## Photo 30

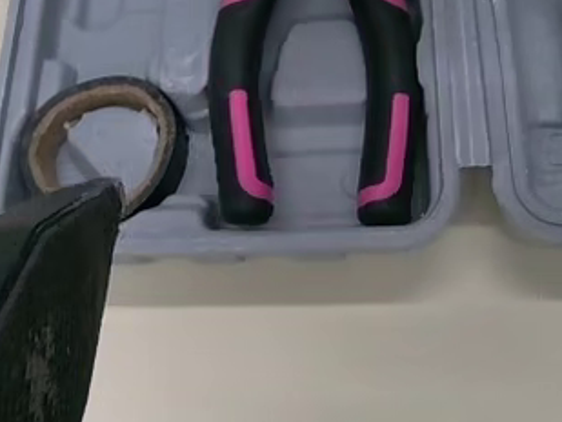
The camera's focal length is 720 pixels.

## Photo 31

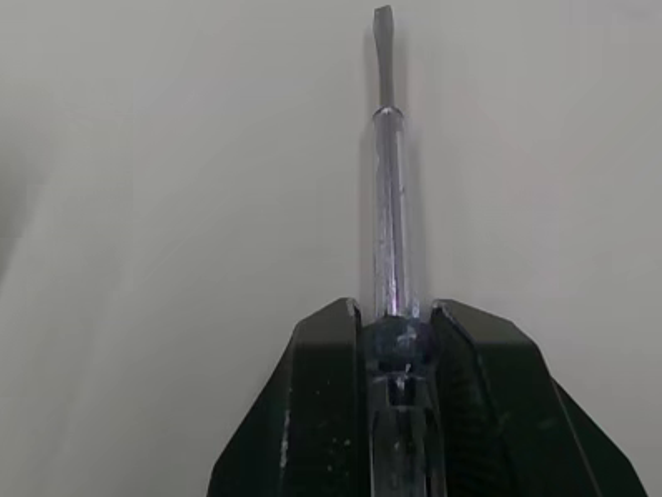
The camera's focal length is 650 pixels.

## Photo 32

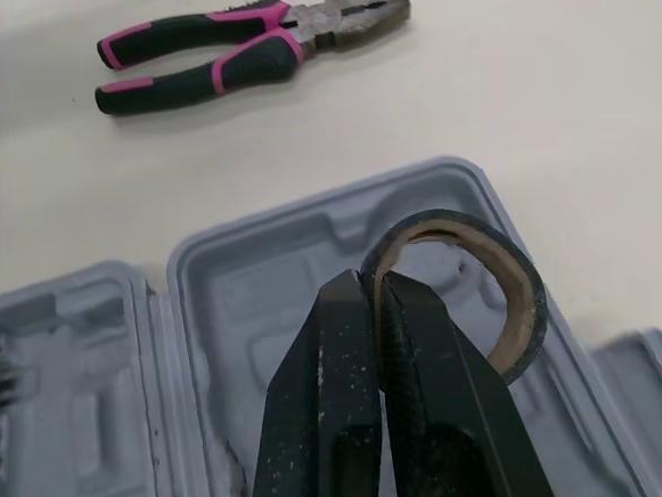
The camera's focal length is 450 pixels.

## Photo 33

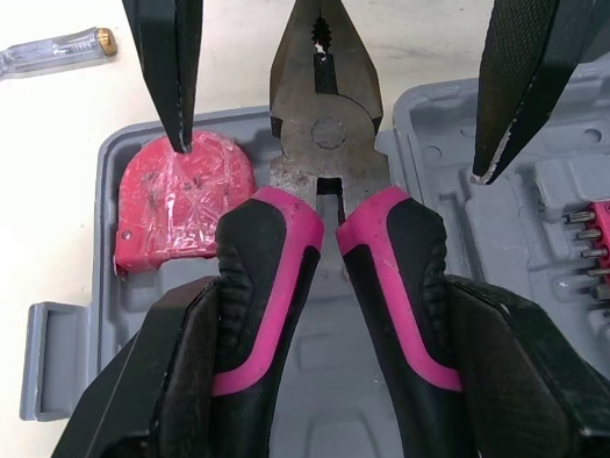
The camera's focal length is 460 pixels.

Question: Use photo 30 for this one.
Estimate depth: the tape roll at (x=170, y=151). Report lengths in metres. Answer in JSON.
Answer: {"result_m": 0.186}

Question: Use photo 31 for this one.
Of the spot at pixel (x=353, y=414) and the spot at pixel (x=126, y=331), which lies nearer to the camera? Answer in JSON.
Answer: {"result": "spot at pixel (x=353, y=414)"}

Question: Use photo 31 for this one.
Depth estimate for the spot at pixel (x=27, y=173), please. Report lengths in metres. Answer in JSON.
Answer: {"result_m": 0.126}

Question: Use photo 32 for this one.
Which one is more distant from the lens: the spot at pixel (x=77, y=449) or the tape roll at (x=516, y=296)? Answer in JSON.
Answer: {"result": "spot at pixel (x=77, y=449)"}

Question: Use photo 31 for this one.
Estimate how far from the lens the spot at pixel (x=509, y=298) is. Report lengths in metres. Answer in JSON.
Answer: {"result_m": 0.113}

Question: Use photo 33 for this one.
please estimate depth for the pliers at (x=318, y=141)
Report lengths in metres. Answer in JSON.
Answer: {"result_m": 0.112}

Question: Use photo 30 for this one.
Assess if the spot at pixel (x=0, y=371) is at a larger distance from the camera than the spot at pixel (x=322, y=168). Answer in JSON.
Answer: {"result": false}

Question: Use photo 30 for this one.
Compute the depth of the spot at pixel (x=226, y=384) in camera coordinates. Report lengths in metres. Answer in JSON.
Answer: {"result_m": 0.186}

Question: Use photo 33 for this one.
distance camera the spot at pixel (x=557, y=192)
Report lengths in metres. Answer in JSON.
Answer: {"result_m": 0.184}

